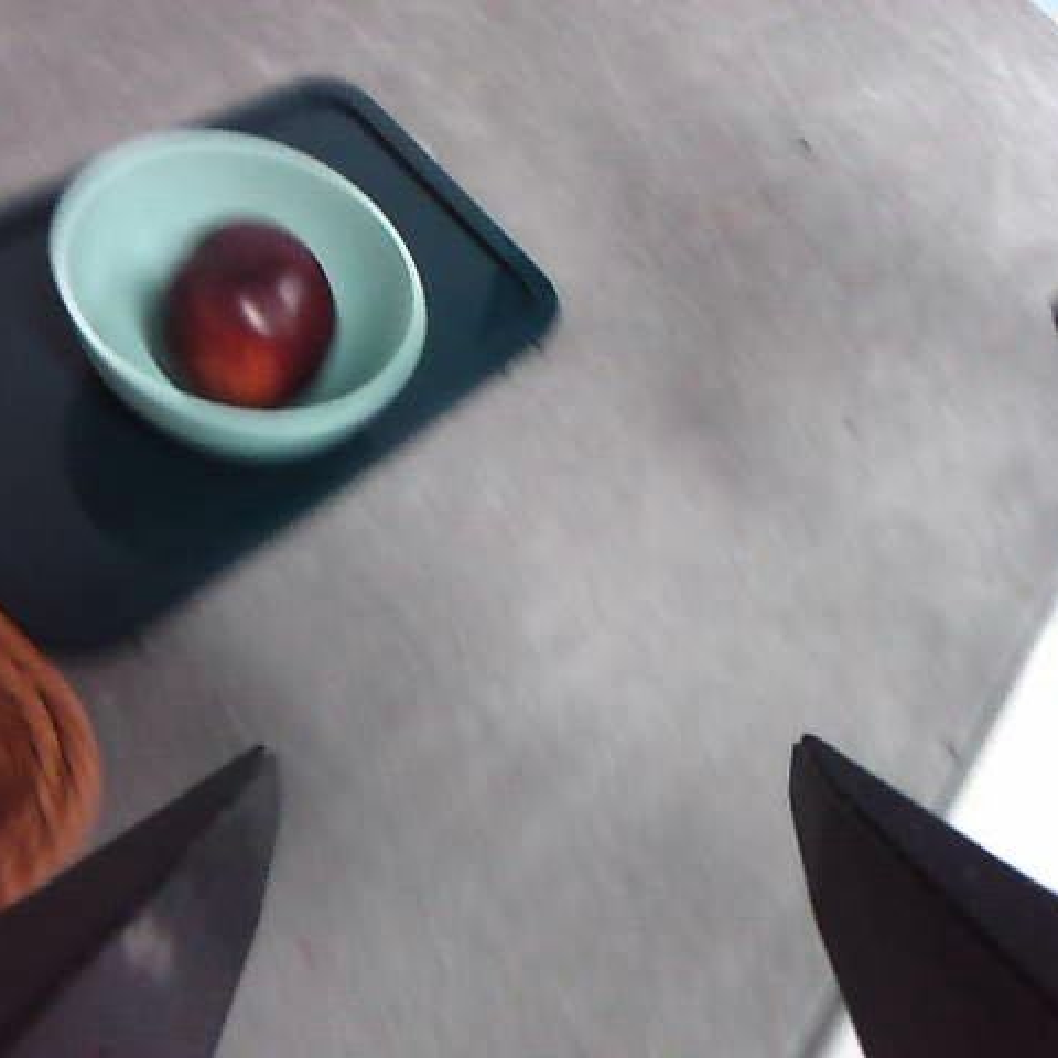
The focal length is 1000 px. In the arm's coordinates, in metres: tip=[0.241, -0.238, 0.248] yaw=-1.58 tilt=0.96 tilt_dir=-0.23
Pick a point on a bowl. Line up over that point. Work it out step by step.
Bowl: at (371, 245)
Where the gripper would land: (322, 1012)
Offset right in the image ≈ -0.019 m (as if seen from straight overhead; perspective puts the point's pixel right of the landing spot)
Offset up in the image ≈ 0.259 m
Image right, in the arm's axes = (cos(yaw), sin(yaw)) = (cos(-1.58), sin(-1.58)) = (-0.009, -1.000)
Image up, in the arm's axes = (-sin(yaw), cos(yaw)) = (1.000, -0.009)
Move = offset right × image right + offset up × image up = -0.019 × (-0.009, -1.000) + 0.259 × (1.000, -0.009) = (0.259, 0.017) m
Target = tip + move = (0.241, -0.238) + (0.259, 0.017) = (0.500, -0.221) m
Distance to move = √(0.259² + 0.017²) = 0.260 m
Lined up already (within 0.02 m)? 0.260 ≥ 0.02, so no
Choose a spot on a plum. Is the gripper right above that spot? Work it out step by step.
Plum: at (252, 309)
Where the gripper would land: (322, 1012)
Offset right in the image ≈ -0.057 m
Offset up in the image ≈ 0.209 m
Image right, in the arm's axes = (cos(yaw), sin(yaw)) = (cos(-1.58), sin(-1.58)) = (-0.009, -1.000)
Image up, in the arm's axes = (-sin(yaw), cos(yaw)) = (1.000, -0.009)
Move = offset right × image right + offset up × image up = -0.057 × (-0.009, -1.000) + 0.209 × (1.000, -0.009) = (0.210, 0.055) m
Target = tip + move = (0.241, -0.238) + (0.210, 0.055) = (0.451, -0.183) m
Distance to move = √(0.210² + 0.055²) = 0.217 m
Lined up (within 0.02 m)? 0.217 ≥ 0.02, so no
